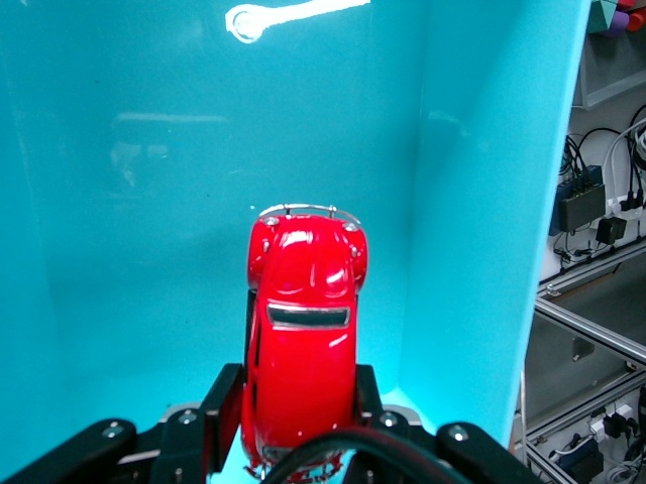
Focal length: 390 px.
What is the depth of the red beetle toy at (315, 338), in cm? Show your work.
Physical size ≈ 3.8 cm
Endpoints: (247, 335), (357, 340)
Size in the image = √((357 − 247)² + (340 − 335)²) = 110 px
Distance from the camera = focal length × physical size / size in the image = 390 × 3.8 / 110 = 13.5 cm
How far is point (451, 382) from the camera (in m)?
0.25
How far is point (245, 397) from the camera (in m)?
0.14
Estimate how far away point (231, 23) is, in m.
0.19
